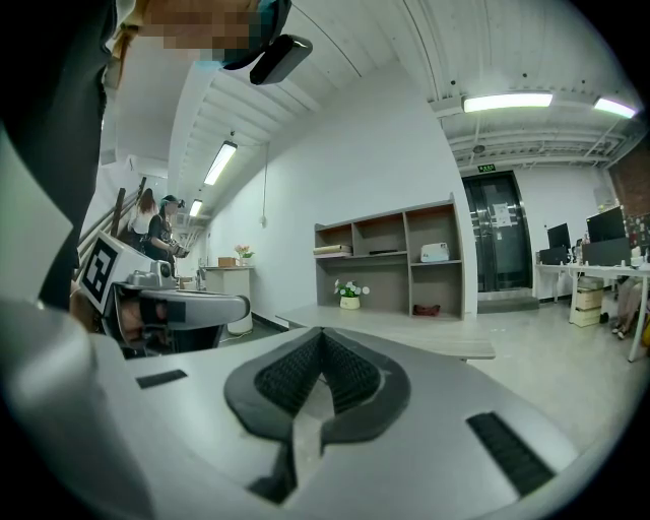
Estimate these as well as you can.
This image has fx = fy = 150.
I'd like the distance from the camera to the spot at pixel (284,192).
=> 63.5 in
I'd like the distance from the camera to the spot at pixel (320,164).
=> 50.8 in
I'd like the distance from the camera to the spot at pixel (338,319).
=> 30.9 in
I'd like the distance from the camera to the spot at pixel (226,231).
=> 112.0 in
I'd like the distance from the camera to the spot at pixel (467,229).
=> 25.0 in
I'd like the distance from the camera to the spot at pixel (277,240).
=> 65.4 in
